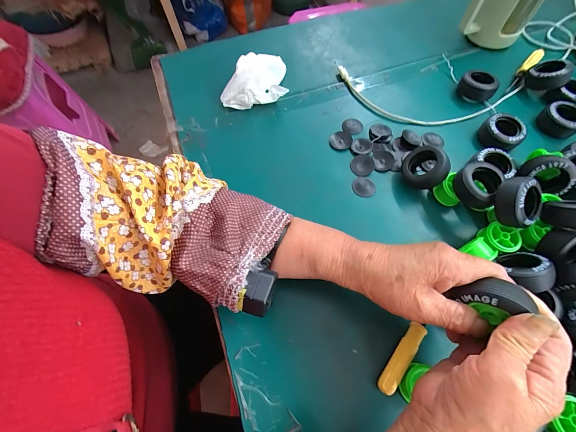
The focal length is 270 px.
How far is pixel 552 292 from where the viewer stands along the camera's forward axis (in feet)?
0.858

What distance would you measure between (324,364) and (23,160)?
273 millimetres

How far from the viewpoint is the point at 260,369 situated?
248mm

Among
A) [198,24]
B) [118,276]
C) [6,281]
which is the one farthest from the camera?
[198,24]

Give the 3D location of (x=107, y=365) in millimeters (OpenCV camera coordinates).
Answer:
(-123, 102, 187)

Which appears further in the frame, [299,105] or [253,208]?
[299,105]

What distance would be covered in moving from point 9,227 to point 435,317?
0.273 m

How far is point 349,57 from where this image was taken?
43.0cm

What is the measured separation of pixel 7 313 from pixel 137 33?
1423 millimetres

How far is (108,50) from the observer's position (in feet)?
4.309

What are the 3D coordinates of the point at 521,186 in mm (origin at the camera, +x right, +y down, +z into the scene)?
(219, -28, 257)

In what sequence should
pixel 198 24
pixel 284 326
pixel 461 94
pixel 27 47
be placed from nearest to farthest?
pixel 284 326 < pixel 461 94 < pixel 27 47 < pixel 198 24

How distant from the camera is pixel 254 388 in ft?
0.792

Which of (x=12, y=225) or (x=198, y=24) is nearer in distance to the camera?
(x=12, y=225)

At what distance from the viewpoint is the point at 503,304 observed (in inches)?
7.08

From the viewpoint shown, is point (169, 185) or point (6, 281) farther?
point (169, 185)

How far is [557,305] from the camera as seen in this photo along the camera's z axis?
258mm

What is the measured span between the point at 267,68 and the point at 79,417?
0.388 m

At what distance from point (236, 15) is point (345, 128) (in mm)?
1095

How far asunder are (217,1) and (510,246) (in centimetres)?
140.1

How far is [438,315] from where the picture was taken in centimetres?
19.1

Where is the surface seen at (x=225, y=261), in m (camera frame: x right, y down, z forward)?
(-0.049, 0.035, 0.212)

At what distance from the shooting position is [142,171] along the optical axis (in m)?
0.223
